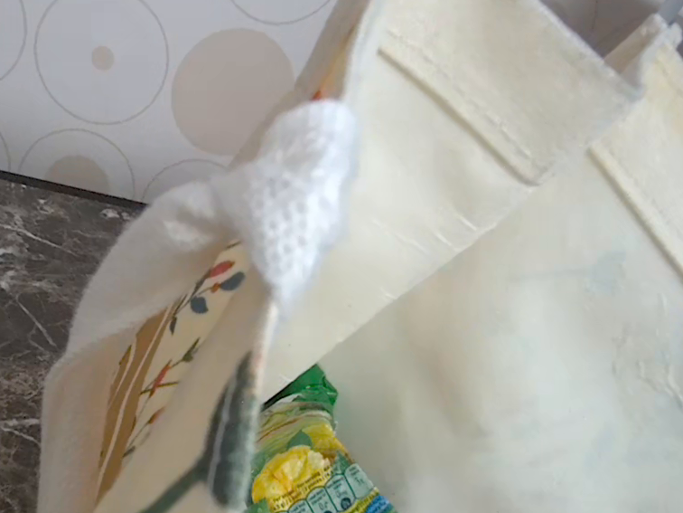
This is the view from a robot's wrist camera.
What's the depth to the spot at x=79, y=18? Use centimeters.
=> 44.9 cm
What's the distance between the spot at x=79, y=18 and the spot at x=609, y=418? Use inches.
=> 16.6 in
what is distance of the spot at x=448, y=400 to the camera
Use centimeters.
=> 26.6 cm
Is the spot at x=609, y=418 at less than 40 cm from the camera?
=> Yes
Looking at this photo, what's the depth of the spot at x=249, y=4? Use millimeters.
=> 488 mm
